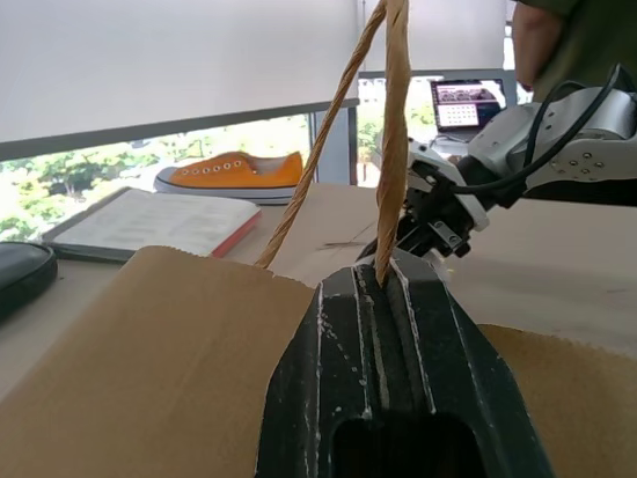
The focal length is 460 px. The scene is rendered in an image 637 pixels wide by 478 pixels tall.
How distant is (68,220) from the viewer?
0.59 m

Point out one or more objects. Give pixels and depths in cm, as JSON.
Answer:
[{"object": "twisted handle", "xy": [393, 119], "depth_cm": 7.4}]

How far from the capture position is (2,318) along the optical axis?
40.7 centimetres

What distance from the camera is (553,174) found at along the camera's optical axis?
0.33m

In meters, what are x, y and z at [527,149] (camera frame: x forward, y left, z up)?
(0.322, -0.148, 0.063)

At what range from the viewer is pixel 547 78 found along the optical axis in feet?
2.78

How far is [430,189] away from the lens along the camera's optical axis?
336 mm

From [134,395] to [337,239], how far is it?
17.88 inches

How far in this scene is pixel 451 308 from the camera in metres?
0.07

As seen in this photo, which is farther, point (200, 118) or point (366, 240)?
point (200, 118)

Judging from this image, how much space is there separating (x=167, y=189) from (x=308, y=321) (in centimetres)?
73.2

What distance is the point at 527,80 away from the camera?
2.837 feet

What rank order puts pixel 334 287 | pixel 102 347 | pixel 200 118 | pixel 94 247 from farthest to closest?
1. pixel 200 118
2. pixel 94 247
3. pixel 102 347
4. pixel 334 287

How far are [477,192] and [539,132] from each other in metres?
0.06

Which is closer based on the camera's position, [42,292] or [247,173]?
[42,292]

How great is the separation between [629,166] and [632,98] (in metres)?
0.05

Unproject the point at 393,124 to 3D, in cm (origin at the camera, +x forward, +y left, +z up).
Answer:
(7.4, -1.2, 1.8)

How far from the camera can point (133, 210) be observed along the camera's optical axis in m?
0.60
